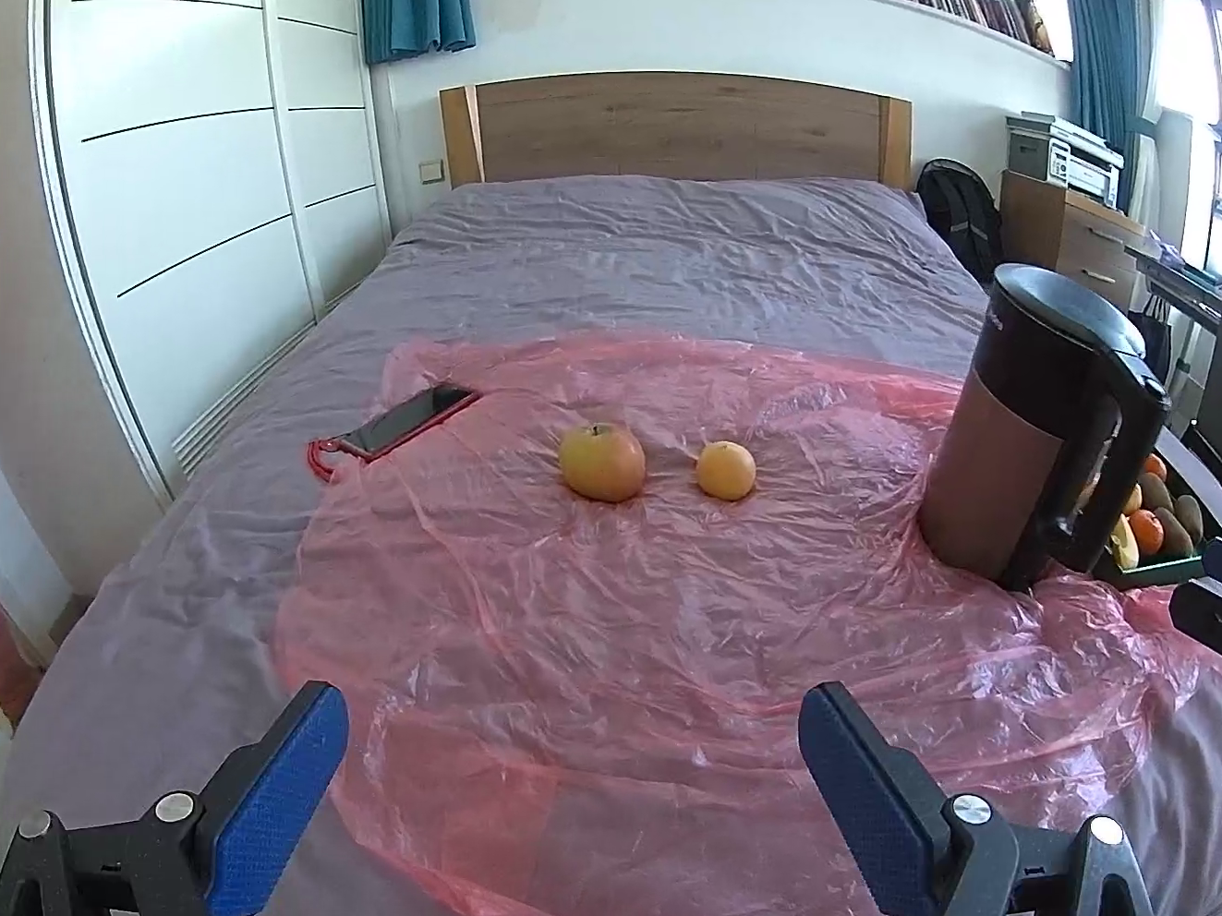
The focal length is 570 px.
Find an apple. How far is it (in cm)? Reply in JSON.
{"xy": [601, 463], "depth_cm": 46.6}
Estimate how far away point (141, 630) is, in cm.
38.6
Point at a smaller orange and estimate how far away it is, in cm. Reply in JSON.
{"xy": [724, 470], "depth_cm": 46.3}
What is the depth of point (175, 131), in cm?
68.2
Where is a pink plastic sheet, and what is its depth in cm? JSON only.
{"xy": [611, 643], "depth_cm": 35.5}
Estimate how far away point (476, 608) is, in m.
0.39
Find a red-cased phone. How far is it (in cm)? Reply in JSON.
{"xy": [406, 420], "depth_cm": 62.1}
